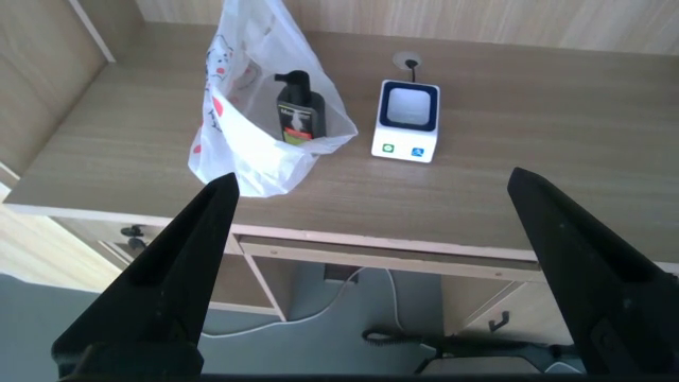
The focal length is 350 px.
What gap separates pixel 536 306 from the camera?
66.1 cm

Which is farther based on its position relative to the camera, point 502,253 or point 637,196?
point 637,196

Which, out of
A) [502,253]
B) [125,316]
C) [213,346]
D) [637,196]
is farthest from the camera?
[213,346]

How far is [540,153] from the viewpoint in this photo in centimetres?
53.3

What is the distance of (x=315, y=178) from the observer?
500 mm

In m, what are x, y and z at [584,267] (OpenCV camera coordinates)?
(0.063, 0.018, 0.090)

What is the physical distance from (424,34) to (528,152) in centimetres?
30.6

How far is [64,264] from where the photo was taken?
0.86 metres

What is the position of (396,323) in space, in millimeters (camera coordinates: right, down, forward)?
(171, 362, 1026)

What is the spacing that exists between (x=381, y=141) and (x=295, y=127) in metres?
0.12

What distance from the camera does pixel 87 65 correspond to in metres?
0.61

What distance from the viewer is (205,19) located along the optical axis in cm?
69.6

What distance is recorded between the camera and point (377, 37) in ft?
2.24

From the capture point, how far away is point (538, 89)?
610 mm

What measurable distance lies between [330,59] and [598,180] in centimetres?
47.4

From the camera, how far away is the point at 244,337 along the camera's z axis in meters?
1.00

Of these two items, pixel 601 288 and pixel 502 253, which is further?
pixel 502 253

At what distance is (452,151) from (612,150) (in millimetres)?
250

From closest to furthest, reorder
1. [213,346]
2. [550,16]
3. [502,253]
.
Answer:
1. [502,253]
2. [550,16]
3. [213,346]

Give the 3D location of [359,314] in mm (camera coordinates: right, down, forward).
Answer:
(64, 341, 1037)

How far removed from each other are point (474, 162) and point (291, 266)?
644 mm

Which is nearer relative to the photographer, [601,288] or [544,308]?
[601,288]

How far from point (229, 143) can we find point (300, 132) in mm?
99
